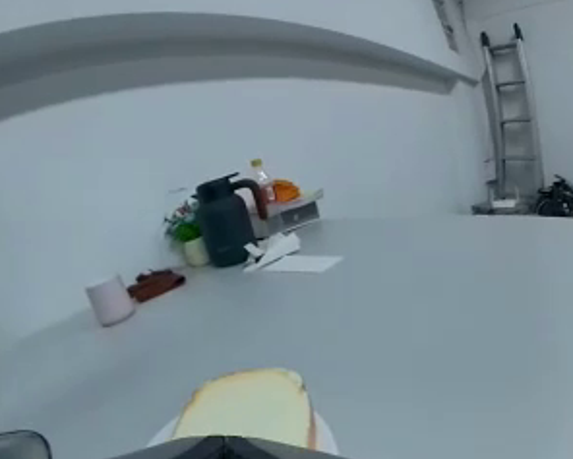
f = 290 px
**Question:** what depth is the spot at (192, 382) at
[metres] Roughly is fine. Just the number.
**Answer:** 0.29

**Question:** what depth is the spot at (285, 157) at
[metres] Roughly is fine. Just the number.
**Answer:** 1.15

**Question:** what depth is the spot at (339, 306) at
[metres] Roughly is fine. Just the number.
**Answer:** 0.40

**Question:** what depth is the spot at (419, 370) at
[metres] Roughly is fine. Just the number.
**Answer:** 0.25

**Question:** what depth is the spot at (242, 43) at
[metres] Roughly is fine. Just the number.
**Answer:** 1.05

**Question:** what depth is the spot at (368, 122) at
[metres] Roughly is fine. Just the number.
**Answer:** 1.55

